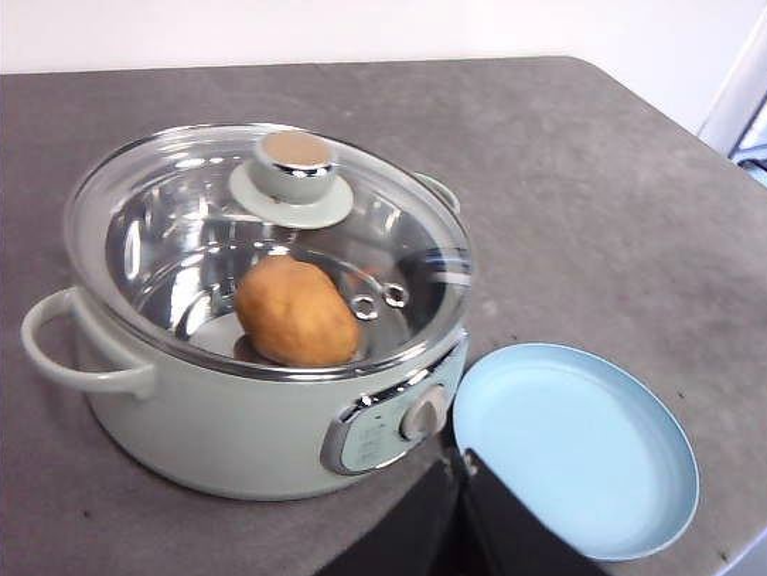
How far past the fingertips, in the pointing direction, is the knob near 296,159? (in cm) Approximately 25.1 centimeters
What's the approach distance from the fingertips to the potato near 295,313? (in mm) Approximately 262 millimeters
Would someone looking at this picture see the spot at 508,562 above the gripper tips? No
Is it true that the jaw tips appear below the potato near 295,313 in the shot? Yes
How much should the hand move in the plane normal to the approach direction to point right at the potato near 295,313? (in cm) Left by 10.1 centimeters; down by 5.1 centimeters
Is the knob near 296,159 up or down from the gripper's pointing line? Up
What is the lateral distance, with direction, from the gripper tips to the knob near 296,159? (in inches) Left by 3.5 inches
